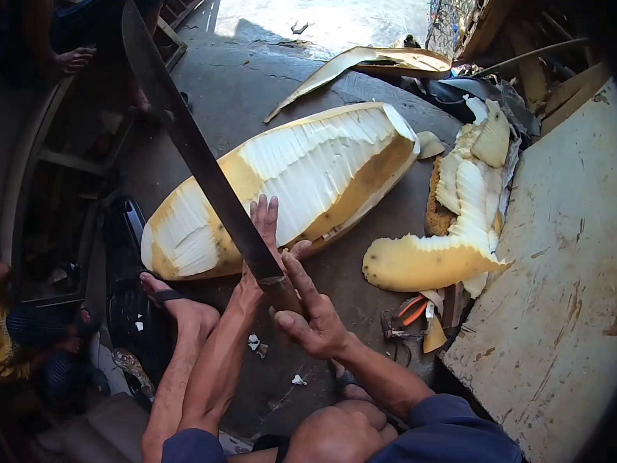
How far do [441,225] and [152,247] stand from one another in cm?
71.9

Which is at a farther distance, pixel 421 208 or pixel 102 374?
pixel 102 374

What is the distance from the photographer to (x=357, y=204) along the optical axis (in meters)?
0.47

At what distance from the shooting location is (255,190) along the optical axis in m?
0.49

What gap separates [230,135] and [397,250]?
1.768 ft

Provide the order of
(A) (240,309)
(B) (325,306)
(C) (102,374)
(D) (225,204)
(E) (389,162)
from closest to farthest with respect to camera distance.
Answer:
1. (D) (225,204)
2. (B) (325,306)
3. (A) (240,309)
4. (E) (389,162)
5. (C) (102,374)

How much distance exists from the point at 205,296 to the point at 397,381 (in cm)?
48.0

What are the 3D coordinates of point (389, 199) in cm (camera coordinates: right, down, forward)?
(20.1, -7.9, 56.5)

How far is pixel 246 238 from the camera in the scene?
21.3 centimetres

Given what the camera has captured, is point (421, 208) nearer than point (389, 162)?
No

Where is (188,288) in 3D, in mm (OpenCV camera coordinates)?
(-301, 144, 537)

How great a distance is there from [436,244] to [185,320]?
24.02 inches

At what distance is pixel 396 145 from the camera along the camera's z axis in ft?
1.36

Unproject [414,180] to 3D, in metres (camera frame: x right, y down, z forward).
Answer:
(0.266, -0.127, 0.548)

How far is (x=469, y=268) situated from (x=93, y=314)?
123.5 cm

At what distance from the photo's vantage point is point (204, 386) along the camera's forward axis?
0.916 feet

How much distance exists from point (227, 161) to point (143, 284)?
1.275 ft

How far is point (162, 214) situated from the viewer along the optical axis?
0.51 m

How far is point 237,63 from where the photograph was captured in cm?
62.7

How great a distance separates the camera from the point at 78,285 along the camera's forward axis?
0.62 metres

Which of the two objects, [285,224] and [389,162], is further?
[285,224]

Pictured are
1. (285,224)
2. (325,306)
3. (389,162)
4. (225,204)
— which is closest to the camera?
(225,204)

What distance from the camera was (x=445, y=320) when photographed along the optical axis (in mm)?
509
